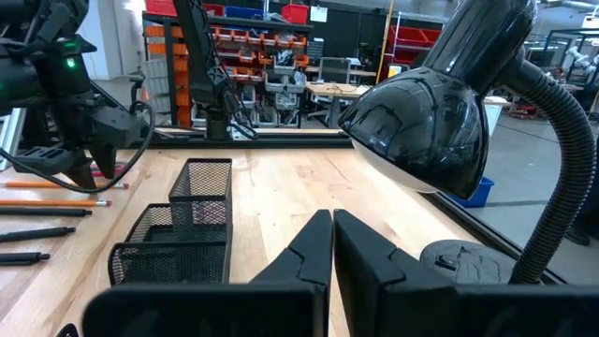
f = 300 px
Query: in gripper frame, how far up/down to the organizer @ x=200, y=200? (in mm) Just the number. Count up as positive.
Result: -77
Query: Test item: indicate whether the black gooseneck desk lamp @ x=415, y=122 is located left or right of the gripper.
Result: right
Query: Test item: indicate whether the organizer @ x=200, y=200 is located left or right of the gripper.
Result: left
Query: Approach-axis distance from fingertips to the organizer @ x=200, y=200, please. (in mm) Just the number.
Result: 170
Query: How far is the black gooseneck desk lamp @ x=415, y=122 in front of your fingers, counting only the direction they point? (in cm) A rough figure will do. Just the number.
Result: 13
